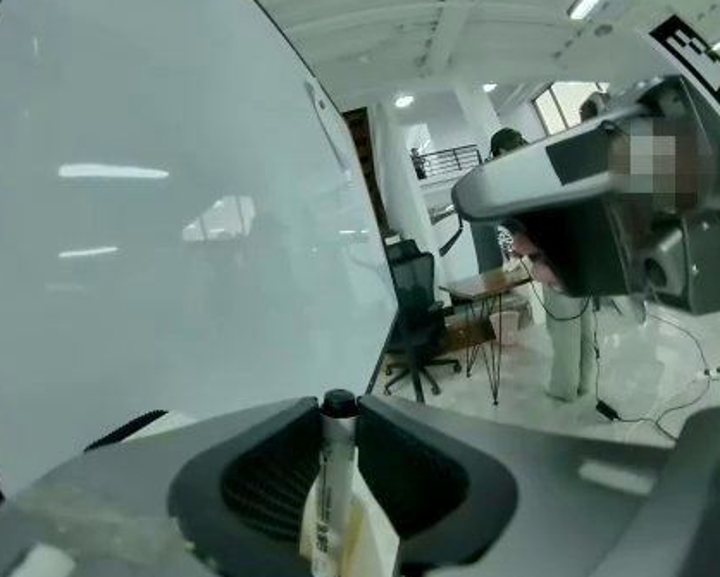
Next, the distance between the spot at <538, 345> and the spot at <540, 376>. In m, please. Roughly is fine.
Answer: 0.46
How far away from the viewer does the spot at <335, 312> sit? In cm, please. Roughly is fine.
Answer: 45
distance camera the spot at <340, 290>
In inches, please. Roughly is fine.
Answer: 20
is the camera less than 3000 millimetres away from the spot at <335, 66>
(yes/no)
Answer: yes
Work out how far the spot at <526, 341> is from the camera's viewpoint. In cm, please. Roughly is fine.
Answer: 241
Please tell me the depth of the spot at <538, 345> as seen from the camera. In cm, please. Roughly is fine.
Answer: 231
